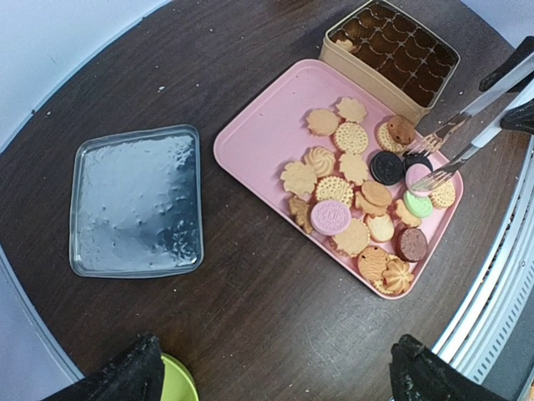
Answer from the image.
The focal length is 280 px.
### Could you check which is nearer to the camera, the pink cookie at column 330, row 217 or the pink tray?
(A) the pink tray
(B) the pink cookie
(B)

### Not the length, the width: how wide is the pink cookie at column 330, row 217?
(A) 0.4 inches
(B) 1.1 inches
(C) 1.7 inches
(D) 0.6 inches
(C)

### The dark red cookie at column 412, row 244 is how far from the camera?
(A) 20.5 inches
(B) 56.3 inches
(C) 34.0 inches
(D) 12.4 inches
(D)

